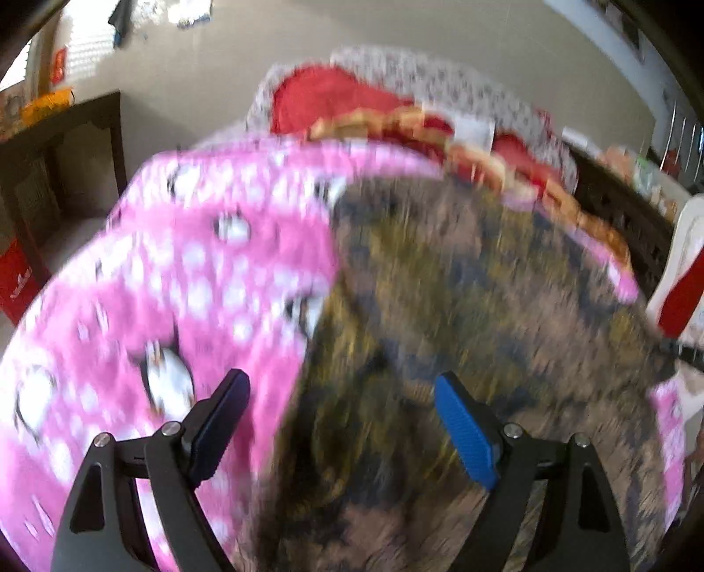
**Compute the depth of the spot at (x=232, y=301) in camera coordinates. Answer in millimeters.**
Approx. 165 mm.

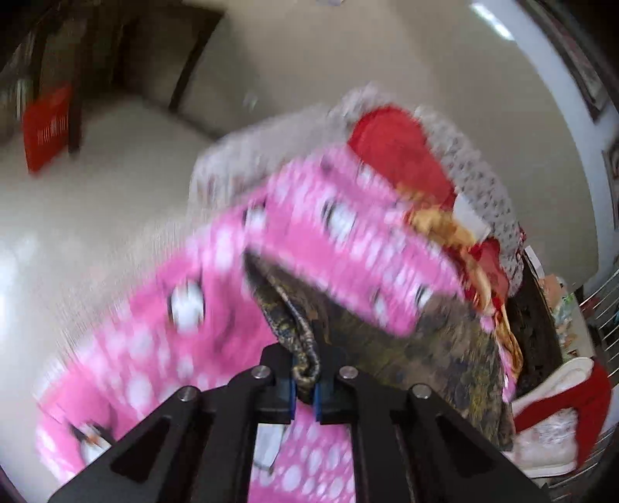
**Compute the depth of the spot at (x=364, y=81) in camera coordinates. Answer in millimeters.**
Approx. 864 mm.

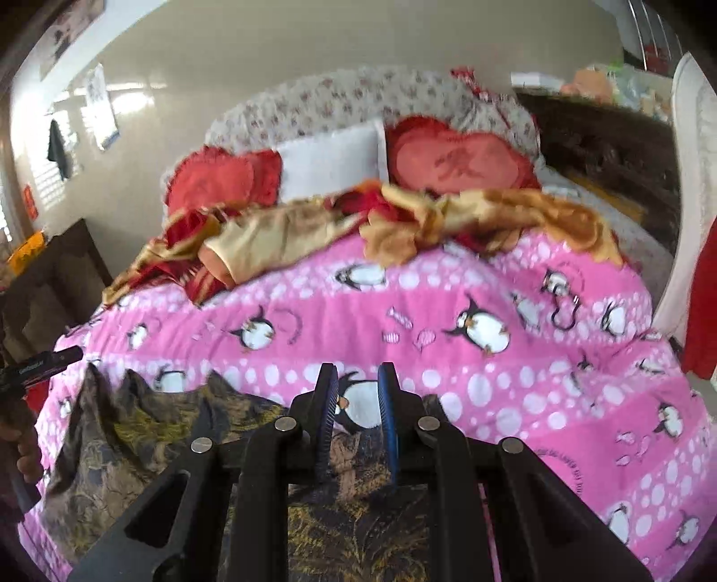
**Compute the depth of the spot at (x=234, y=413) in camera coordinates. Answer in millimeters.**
Approx. 173 mm.

